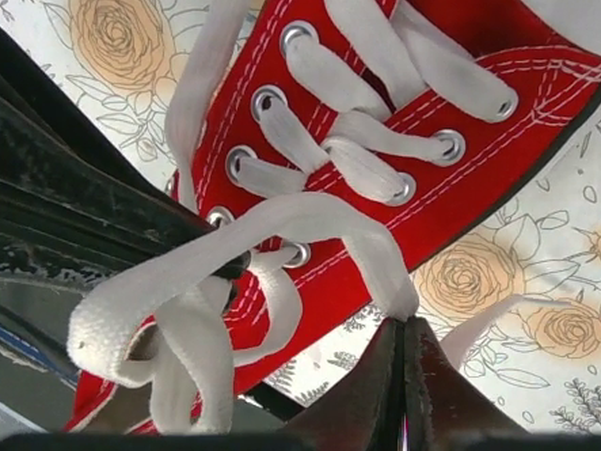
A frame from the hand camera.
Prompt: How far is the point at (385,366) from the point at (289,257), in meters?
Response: Around 0.053 meters.

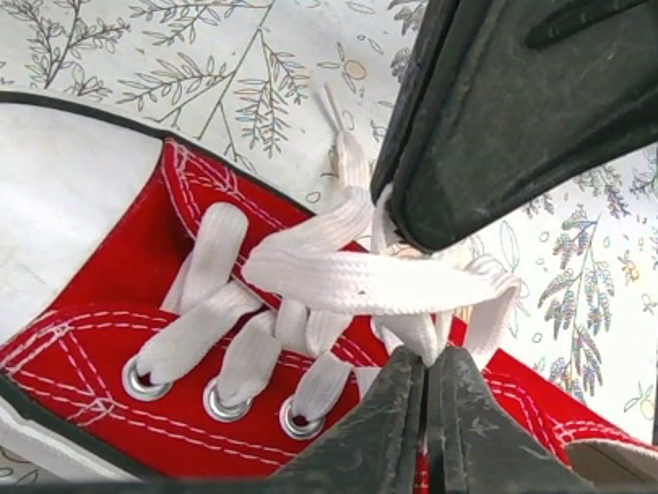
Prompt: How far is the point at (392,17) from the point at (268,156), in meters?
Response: Around 0.101 meters.

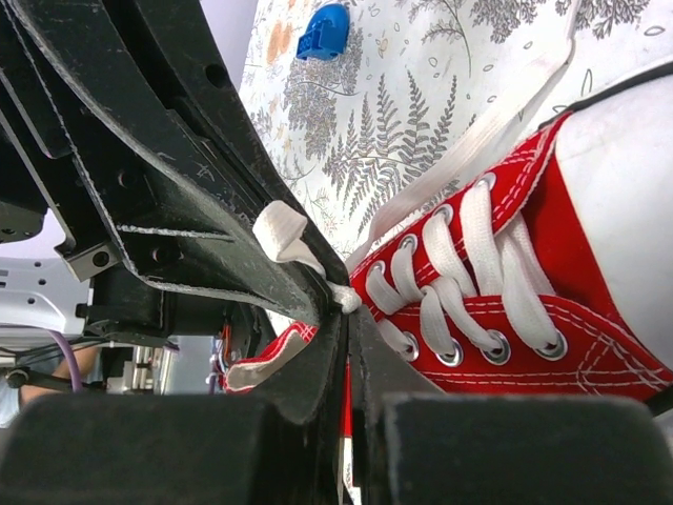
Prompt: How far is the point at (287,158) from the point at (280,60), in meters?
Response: Around 0.123 meters.

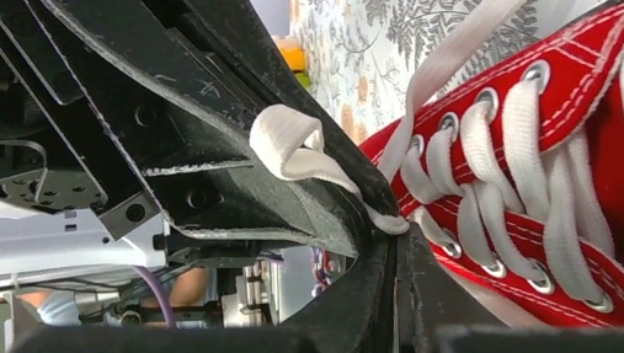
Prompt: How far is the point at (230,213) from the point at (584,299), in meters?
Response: Around 0.107 meters.

